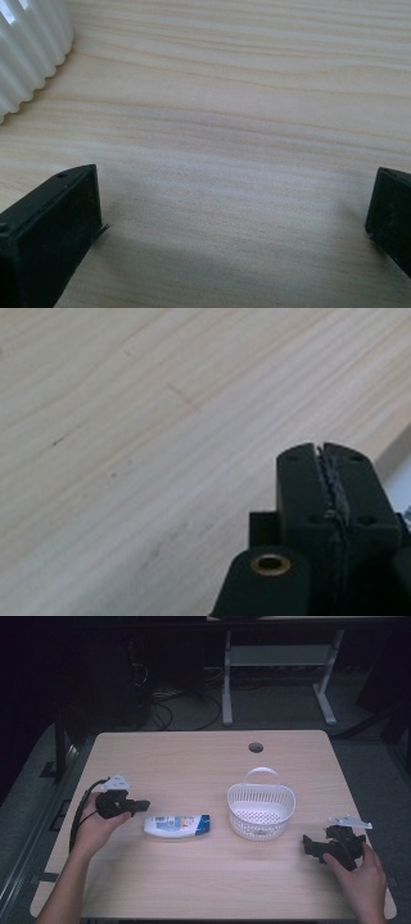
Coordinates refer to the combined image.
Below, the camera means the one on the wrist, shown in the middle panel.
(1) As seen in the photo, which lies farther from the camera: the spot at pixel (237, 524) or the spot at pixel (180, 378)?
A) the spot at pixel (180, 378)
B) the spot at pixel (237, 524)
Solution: A)
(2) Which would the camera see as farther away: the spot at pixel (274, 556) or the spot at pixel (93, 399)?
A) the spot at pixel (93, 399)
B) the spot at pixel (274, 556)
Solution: A)
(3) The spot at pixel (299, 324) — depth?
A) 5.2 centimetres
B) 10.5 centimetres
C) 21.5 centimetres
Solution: C)
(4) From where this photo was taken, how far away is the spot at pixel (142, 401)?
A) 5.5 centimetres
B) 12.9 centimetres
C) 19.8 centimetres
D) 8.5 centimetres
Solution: C)
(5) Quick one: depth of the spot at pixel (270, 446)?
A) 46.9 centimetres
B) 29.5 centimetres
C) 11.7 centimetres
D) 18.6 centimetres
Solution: D)
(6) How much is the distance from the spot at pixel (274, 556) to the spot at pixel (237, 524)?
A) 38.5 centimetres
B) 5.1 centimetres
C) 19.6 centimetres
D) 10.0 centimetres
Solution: D)
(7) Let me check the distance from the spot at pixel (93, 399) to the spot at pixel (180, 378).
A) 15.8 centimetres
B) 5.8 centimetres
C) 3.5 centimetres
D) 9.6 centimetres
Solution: C)
